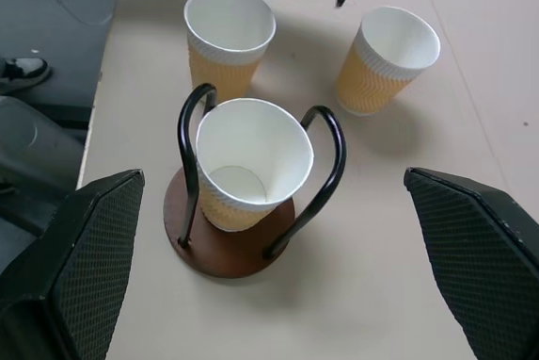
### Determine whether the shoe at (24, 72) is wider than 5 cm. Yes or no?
Yes.

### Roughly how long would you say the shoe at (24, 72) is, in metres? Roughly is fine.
I'd say 0.14 m.

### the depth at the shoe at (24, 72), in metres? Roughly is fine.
The shoe at (24, 72) sits about 1.17 m away.

